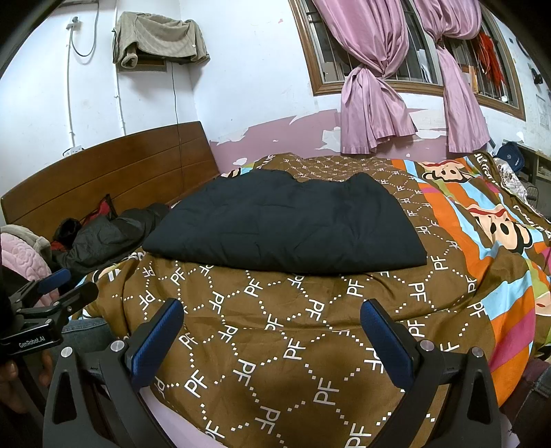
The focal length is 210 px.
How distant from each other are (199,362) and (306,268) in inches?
8.76

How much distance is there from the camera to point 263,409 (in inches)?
7.47

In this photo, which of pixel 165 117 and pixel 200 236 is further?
pixel 165 117

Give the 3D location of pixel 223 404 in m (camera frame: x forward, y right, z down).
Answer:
(0.200, -0.060, 0.206)

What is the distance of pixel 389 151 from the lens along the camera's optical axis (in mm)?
1148

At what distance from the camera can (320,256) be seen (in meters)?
0.323

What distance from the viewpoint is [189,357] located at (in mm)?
250

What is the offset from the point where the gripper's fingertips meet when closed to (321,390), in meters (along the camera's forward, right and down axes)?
(0.065, 0.058, 0.139)

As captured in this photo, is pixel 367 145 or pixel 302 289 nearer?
pixel 302 289

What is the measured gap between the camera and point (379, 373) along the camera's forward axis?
7.44 inches

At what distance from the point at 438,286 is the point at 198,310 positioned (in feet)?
1.339

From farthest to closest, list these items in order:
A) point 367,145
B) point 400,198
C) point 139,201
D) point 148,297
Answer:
1. point 367,145
2. point 139,201
3. point 400,198
4. point 148,297

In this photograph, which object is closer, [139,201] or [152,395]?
[152,395]

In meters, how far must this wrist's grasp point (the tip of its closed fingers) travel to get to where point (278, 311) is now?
0.203

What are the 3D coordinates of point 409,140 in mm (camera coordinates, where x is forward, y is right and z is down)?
(1058, 912, -656)

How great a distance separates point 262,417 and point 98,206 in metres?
1.038

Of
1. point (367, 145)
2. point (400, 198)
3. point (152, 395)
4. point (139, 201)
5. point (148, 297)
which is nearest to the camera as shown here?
point (152, 395)

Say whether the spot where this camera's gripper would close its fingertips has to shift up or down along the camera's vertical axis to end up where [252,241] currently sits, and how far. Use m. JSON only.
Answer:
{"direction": "up", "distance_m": 0.034}

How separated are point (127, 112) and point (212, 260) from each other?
1.245 m

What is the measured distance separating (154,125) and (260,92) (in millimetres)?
773

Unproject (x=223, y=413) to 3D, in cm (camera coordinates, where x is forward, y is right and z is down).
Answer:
(19.1, -5.9, 21.4)

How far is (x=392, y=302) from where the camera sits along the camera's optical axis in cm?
27.2

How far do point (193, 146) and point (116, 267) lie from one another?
3.975 feet

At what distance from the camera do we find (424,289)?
0.256 m

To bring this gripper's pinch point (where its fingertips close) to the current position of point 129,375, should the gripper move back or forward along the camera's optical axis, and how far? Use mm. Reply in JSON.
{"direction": "back", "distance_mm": 79}

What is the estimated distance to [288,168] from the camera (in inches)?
42.09

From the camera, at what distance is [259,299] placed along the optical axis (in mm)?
334
